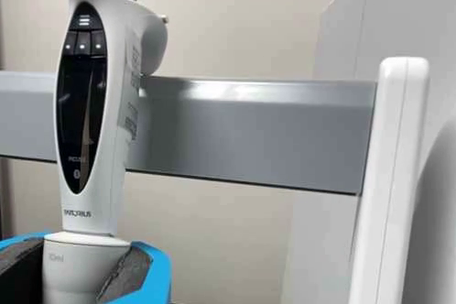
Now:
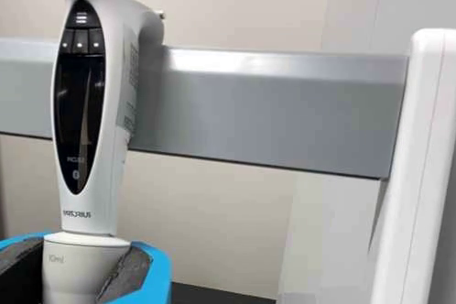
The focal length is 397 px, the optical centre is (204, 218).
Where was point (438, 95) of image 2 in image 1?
[403, 117]
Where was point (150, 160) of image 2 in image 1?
[155, 185]
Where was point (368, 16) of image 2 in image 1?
[353, 47]
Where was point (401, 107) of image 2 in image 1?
[371, 128]
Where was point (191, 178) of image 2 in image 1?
[195, 201]
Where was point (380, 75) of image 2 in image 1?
[351, 100]
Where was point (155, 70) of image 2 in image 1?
[149, 98]
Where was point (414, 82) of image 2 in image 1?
[381, 106]
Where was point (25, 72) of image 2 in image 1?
[32, 102]
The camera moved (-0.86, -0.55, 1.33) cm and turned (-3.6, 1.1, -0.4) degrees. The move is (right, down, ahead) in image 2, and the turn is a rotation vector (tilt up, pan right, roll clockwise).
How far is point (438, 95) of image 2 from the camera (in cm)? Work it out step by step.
In image 1: (403, 117)
Lens distortion: too large to triangulate
Depth by eye ≈ 15.2 cm
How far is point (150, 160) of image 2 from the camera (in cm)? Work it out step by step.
In image 1: (155, 185)
Lens distortion: small
With the camera's turn undone = (155, 185) rotated by (3.6, -1.1, 0.4) degrees = (147, 159)
Parallax in x = 147 − 150 = -3 px, too small to triangulate
Depth by eye ≈ 92.1 cm
